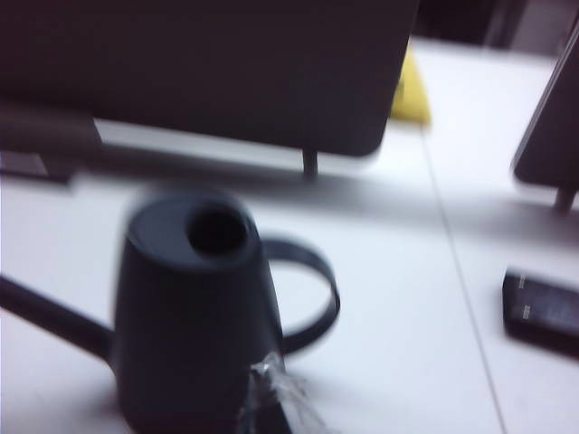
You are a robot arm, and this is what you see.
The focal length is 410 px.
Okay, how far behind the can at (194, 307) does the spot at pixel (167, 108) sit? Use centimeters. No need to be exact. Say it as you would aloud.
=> Thirty-four centimetres.
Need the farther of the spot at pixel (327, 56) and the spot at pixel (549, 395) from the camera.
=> The spot at pixel (327, 56).
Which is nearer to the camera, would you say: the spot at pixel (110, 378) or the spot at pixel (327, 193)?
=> The spot at pixel (110, 378).
